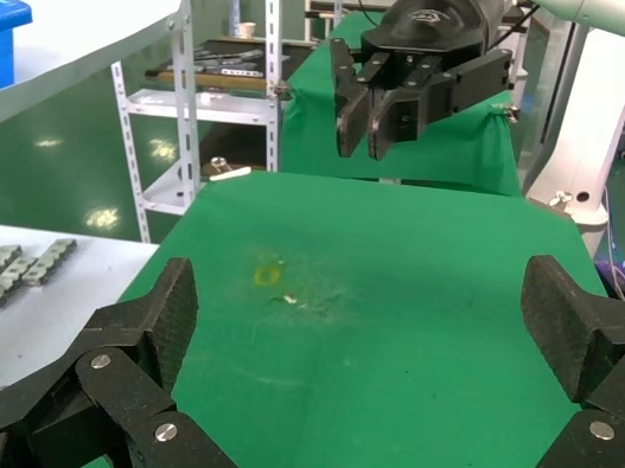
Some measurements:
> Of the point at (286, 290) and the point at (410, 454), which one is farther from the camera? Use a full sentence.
Of the point at (410, 454) and the point at (286, 290), the one farther from the camera is the point at (286, 290).
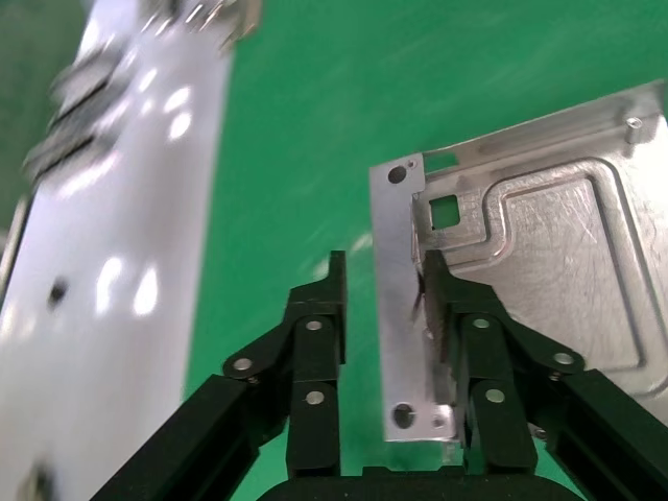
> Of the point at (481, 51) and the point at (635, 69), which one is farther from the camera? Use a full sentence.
Of the point at (635, 69) and the point at (481, 51), the one farther from the camera is the point at (481, 51).
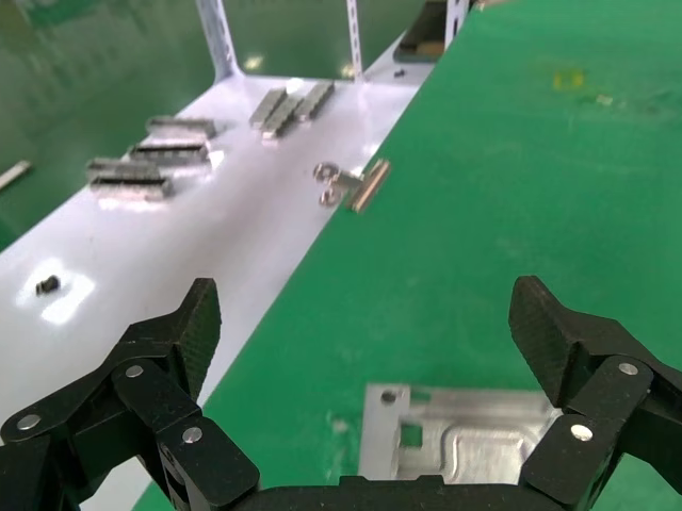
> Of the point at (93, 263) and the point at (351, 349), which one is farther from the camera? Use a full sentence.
Of the point at (351, 349) and the point at (93, 263), the one farther from the camera is the point at (93, 263).
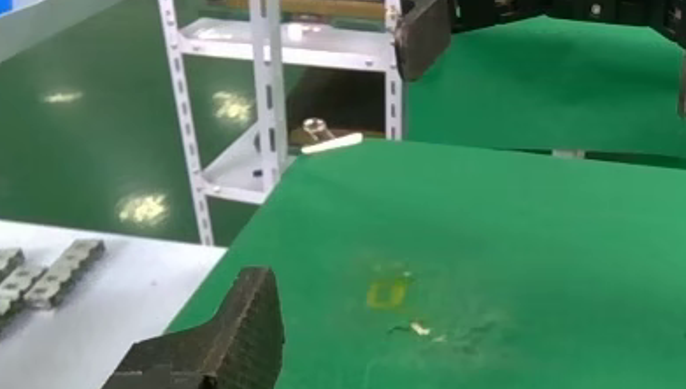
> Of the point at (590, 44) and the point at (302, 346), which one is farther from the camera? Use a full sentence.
Of the point at (302, 346) and the point at (590, 44), the one farther from the camera is the point at (590, 44).
